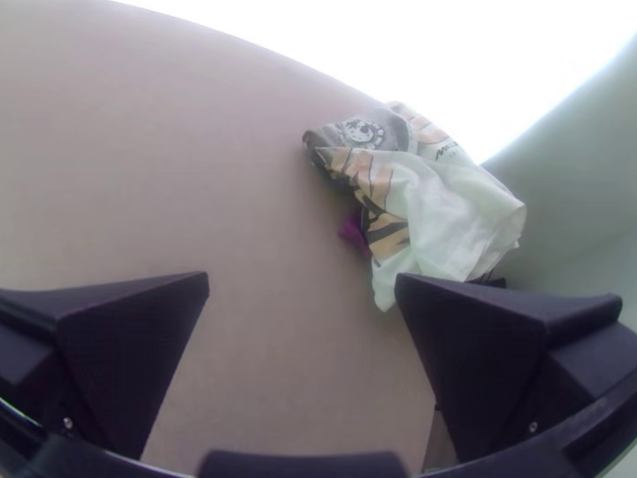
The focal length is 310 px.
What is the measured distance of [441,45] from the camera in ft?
1.78

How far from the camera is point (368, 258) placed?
369mm

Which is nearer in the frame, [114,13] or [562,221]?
[114,13]

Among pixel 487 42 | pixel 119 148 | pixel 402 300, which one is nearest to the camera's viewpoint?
pixel 402 300

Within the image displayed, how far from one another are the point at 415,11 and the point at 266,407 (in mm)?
731

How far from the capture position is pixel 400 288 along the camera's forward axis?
0.11m

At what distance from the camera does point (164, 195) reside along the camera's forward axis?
0.29m

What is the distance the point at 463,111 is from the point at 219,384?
2.597 feet

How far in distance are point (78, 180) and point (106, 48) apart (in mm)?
241

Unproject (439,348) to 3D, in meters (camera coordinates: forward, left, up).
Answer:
(0.080, -0.035, -0.033)

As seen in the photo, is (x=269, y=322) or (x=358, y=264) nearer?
(x=269, y=322)

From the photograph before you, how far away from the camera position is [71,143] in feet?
0.84

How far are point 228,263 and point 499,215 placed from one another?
0.31 m

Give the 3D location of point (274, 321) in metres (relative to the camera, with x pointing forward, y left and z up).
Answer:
(0.297, 0.043, -0.084)

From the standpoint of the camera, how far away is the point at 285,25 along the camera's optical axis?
49.7 centimetres

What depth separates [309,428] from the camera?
0.27 meters

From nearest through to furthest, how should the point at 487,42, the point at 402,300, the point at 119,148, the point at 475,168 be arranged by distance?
the point at 402,300, the point at 119,148, the point at 475,168, the point at 487,42

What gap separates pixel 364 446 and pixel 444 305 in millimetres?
298

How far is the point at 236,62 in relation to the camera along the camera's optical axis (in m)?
0.40

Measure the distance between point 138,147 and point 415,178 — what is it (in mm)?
321

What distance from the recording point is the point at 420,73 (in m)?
0.62

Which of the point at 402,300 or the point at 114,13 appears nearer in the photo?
the point at 402,300

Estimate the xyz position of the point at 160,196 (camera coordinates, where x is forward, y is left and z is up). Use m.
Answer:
(0.289, 0.167, 0.041)
